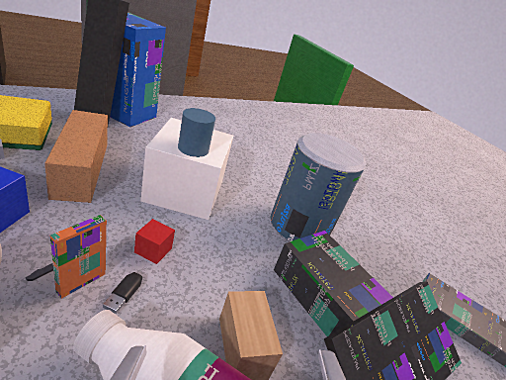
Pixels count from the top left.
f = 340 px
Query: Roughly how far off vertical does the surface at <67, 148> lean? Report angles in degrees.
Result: 90°
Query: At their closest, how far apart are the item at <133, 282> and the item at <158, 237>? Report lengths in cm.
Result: 2 cm
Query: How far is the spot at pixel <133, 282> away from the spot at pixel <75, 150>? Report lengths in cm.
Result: 16 cm
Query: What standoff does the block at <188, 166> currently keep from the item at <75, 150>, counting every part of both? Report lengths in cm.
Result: 5 cm
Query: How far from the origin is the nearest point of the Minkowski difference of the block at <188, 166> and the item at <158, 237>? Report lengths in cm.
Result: 5 cm
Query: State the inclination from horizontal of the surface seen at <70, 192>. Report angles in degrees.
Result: 90°
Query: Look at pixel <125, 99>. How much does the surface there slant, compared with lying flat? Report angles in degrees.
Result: 90°
